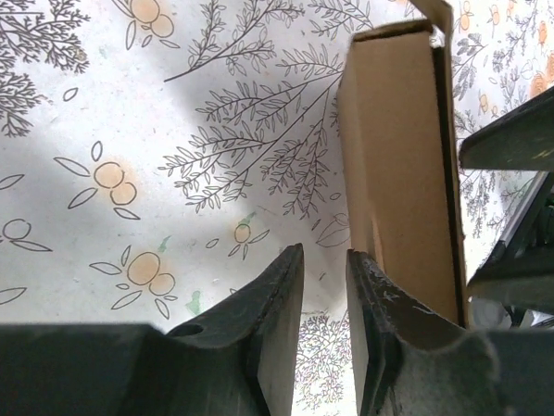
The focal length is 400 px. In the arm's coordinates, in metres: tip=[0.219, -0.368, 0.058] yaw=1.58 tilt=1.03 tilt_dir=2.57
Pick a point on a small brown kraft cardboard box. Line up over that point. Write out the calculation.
Small brown kraft cardboard box: at (396, 85)
Spot straight below the gripper: (257, 245)
Gap right in the picture ≈ 0.003 m
Gap up in the picture ≈ 0.059 m
Picture right, in the arm's axes = (cos(yaw), sin(yaw)) = (cos(1.58), sin(1.58)) = (-0.009, 1.000)
Picture up, in the arm's axes = (-sin(yaw), cos(yaw)) = (-1.000, -0.009)
Move = gap right × picture right + gap up × picture up = 0.003 × (-0.009, 1.000) + 0.059 × (-1.000, -0.009) = (-0.059, 0.002) m
New position = tip + move = (0.219, -0.368) + (-0.059, 0.002) = (0.160, -0.366) m
Length of the move = √((-0.059)² + 0.002²) = 0.059 m
Lined up already (within 0.02 m)? 0.059 ≥ 0.02, so no
